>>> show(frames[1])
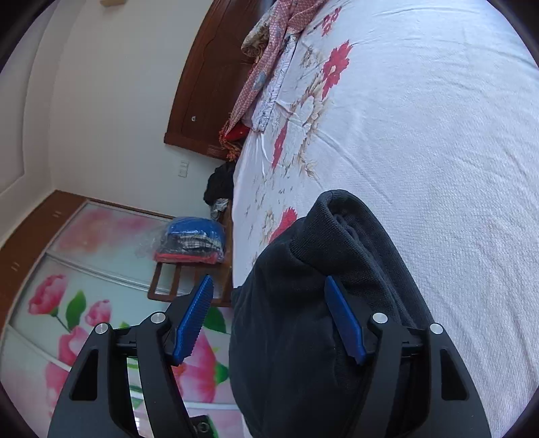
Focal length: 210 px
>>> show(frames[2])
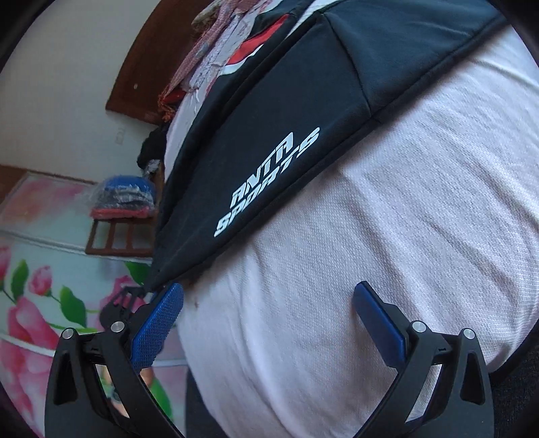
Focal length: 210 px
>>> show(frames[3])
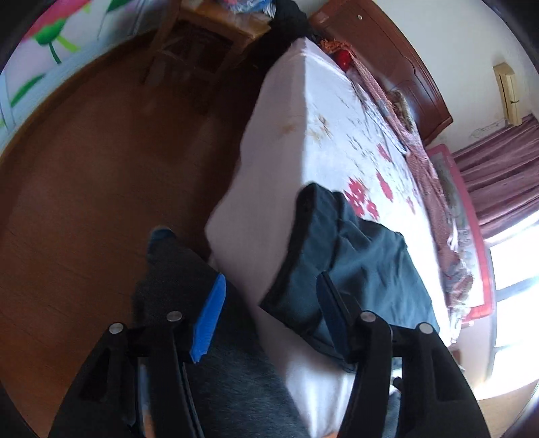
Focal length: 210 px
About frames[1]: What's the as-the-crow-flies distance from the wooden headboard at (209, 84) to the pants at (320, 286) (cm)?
172.9 cm

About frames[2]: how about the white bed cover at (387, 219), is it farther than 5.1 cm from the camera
yes

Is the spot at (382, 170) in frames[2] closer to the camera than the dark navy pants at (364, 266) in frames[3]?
yes

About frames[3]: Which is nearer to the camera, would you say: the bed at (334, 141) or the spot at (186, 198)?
the bed at (334, 141)

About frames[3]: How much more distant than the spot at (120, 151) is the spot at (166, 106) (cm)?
16.3 cm

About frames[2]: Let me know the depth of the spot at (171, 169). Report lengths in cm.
68.5 cm

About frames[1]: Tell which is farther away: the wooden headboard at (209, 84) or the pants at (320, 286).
the wooden headboard

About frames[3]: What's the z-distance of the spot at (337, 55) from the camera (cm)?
87.8 cm

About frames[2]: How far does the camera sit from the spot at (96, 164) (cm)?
145.1 cm

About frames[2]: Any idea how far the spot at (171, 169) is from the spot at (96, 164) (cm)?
158.5 cm

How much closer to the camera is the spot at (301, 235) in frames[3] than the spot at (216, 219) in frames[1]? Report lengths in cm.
146.6 cm

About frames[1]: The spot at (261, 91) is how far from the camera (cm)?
86.1 cm

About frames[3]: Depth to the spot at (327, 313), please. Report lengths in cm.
9.0 cm

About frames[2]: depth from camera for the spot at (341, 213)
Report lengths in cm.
13.3 cm

